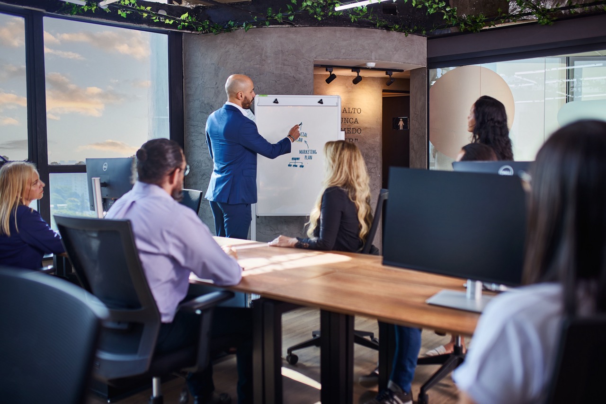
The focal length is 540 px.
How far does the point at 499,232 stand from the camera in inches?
67.2

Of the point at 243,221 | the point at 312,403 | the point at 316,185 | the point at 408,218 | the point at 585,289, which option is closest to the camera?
the point at 585,289

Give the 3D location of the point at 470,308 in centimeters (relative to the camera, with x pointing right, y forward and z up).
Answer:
(56, 179, -36)

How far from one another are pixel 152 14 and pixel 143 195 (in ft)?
11.8

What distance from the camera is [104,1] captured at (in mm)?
4430

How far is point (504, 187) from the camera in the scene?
1.68m

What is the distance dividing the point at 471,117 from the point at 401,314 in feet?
6.66

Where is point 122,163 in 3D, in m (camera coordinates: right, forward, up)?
(-1.11, 3.30, 0.23)

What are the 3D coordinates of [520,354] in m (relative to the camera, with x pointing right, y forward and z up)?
(0.36, 0.89, -0.25)

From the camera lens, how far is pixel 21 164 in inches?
119

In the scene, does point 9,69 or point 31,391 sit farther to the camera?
point 9,69

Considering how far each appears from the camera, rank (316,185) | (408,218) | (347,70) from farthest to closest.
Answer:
1. (347,70)
2. (316,185)
3. (408,218)

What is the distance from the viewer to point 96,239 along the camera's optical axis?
78.1 inches

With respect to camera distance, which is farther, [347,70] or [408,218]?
[347,70]

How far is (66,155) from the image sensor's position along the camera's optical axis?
489cm

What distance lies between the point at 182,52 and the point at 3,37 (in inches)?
67.3

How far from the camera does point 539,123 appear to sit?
5.29 meters

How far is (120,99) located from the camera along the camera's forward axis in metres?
5.25

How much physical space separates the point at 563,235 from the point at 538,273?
0.28 ft

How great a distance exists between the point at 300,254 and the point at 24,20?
3.39m

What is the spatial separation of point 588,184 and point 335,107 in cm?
436

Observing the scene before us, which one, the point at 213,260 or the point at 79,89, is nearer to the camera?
the point at 213,260

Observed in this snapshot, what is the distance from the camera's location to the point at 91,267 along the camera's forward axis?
2.09m
